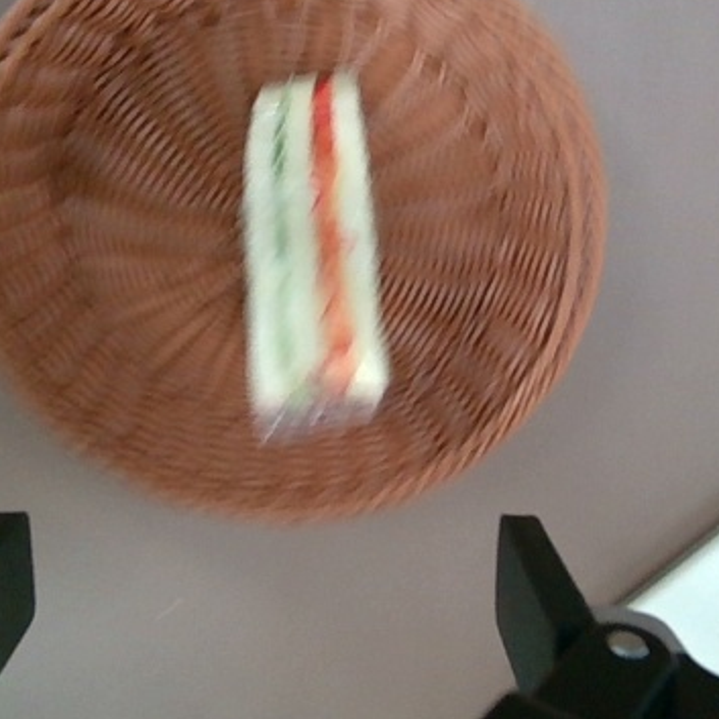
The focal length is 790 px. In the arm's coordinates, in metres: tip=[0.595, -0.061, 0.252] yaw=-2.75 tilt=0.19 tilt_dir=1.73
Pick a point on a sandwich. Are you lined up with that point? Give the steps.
Sandwich: at (314, 265)
Where the gripper would land: (312, 271)
Error right in the image: about 0.000 m
Error up in the image: about 0.001 m
Image right, in the arm's axes = (cos(yaw), sin(yaw)) = (cos(-2.75), sin(-2.75)) = (-0.924, -0.382)
Image up, in the arm's axes = (-sin(yaw), cos(yaw)) = (0.382, -0.924)
Move = error right * image right + error up * image up = 0.000 * (-0.924, -0.382) + 0.001 * (0.382, -0.924) = (0.000, -0.001) m
Target = tip + move = (0.595, -0.061) + (0.000, -0.001) = (0.595, -0.062) m
Length of the move = sqrt(0.000^2 + (-0.001)^2) = 0.001 m
Lined up (within 0.02 m)? 0.001 < 0.02, so yes
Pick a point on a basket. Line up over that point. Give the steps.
Basket: at (80, 182)
Where the gripper would land: (312, 271)
Error right in the image: about -0.119 m
Error up in the image: about 0.015 m
Image right, in the arm's axes = (cos(yaw), sin(yaw)) = (cos(-2.75), sin(-2.75)) = (-0.924, -0.382)
Image up, in the arm's axes = (-sin(yaw), cos(yaw)) = (0.382, -0.924)
Move = error right * image right + error up * image up = -0.119 * (-0.924, -0.382) + 0.015 * (0.382, -0.924) = (0.116, 0.032) m
Target = tip + move = (0.595, -0.061) + (0.116, 0.032) = (0.711, -0.029) m
Length of the move = sqrt(0.116^2 + 0.032^2) = 0.120 m
Already lined up (within 0.02 m)? 0.120 >= 0.02, so no
